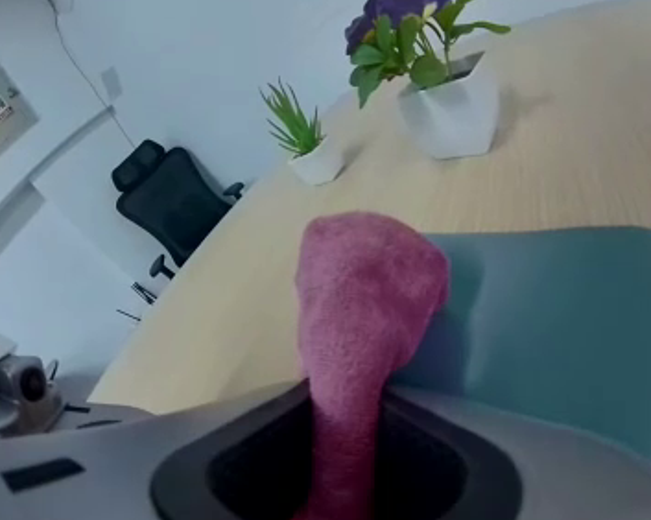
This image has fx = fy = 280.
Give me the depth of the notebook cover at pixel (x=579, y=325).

Estimated at 0.081 m.

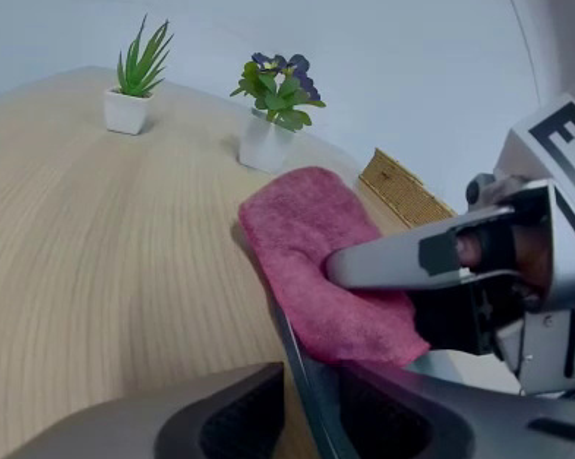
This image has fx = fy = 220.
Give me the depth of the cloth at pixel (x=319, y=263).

Estimated at 0.142 m.

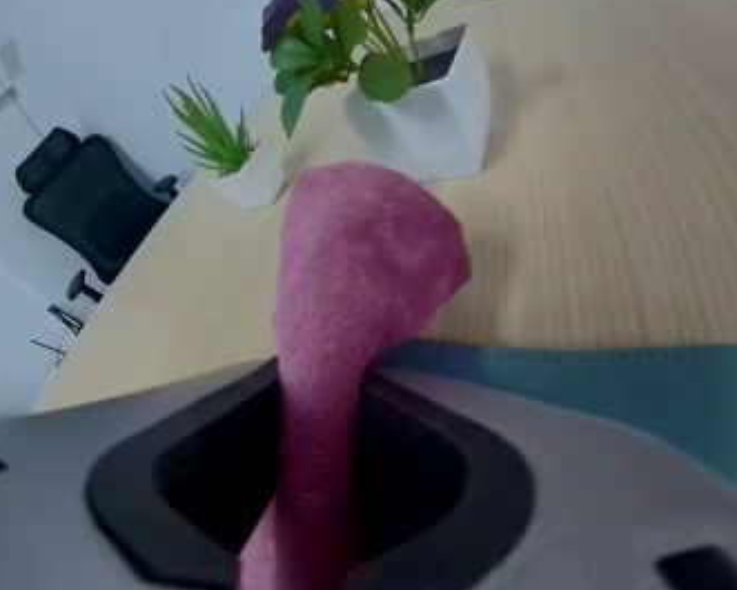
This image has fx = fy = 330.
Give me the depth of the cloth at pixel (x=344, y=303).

Estimated at 0.099 m.

